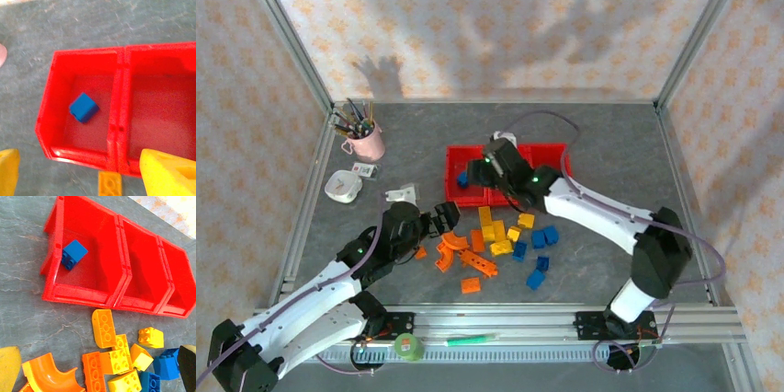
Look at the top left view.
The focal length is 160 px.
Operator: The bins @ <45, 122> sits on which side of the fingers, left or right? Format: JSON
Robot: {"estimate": "left"}
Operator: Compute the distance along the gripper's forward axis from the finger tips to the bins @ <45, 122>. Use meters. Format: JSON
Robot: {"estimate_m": 0.139}
